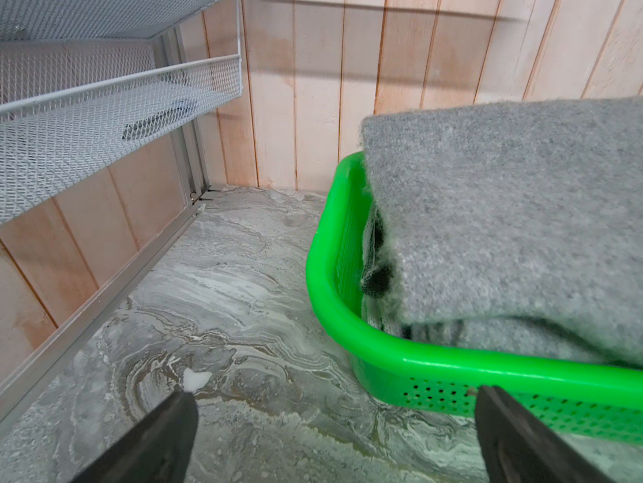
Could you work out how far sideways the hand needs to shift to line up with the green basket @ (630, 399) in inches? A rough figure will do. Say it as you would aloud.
right: five inches
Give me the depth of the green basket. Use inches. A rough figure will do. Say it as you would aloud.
five inches
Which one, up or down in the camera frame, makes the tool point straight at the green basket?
down
